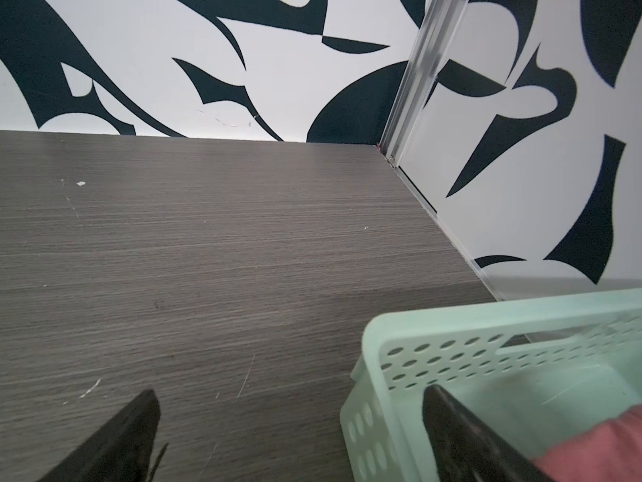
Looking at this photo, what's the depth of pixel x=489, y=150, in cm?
Approx. 34.9 cm.
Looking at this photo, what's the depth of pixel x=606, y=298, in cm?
Approx. 17.0 cm.
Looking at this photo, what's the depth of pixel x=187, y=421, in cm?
Approx. 14.9 cm.
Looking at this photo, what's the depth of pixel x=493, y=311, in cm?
Approx. 14.4 cm.
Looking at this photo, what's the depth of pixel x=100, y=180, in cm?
Approx. 27.2 cm.
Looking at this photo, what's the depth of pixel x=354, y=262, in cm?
Approx. 26.9 cm.
